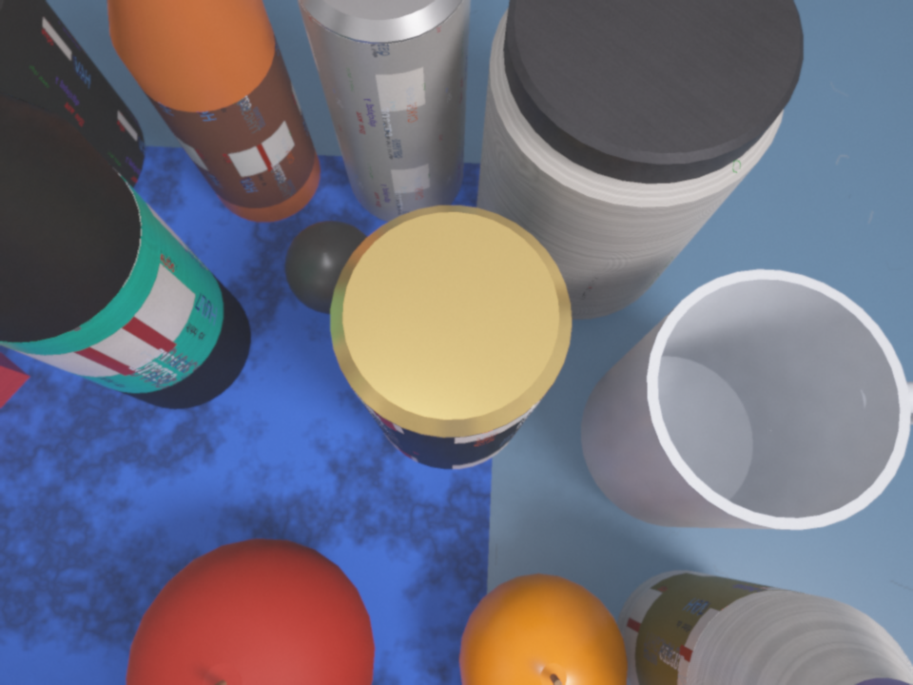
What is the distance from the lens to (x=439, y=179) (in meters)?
0.289

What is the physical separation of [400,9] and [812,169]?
23.4cm

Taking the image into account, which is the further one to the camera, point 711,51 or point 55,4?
point 55,4

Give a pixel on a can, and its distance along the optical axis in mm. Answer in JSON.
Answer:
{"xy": [450, 331], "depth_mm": 186}

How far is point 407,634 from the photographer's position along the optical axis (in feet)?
0.921

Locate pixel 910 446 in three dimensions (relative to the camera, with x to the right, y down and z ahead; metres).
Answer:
(0.197, 0.045, 0.304)

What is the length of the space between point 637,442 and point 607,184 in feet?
0.265

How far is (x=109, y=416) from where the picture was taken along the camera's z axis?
30.1cm

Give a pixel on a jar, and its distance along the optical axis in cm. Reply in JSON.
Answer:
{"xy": [630, 127], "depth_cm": 18.2}

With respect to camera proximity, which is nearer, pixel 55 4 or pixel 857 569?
pixel 857 569

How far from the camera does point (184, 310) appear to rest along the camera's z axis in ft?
0.773

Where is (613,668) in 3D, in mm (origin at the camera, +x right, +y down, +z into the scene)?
(53, 109, 234)

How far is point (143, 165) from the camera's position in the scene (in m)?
0.324

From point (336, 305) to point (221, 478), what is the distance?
0.465 feet

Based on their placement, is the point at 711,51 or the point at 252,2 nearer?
the point at 711,51

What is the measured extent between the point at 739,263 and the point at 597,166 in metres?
0.164

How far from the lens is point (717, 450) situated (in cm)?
29.8

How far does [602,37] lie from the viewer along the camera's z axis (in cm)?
18.9

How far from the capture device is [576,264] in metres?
0.247
